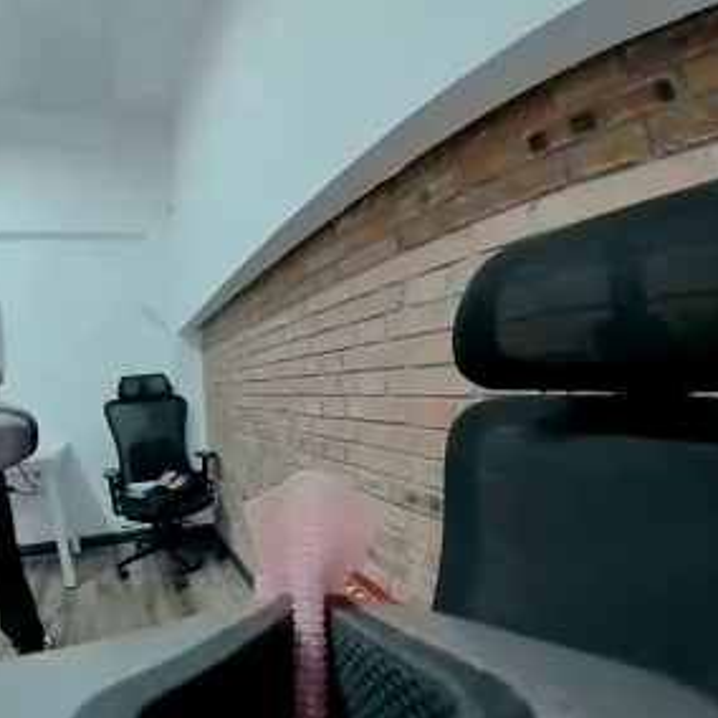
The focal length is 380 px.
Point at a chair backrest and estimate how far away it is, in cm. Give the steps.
Location: (147, 413)
Opposite edges: (112, 434), (186, 417)
Apparent size = √((186 - 112)² + (434 - 417)²) = 76 px
Actual size ≈ 49.4 cm
Depth = focal length · actual size / apparent size = 380 · 49.4 / 76 = 247.0 cm
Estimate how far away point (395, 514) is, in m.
0.839
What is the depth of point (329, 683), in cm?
9.5
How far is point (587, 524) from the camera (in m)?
0.350
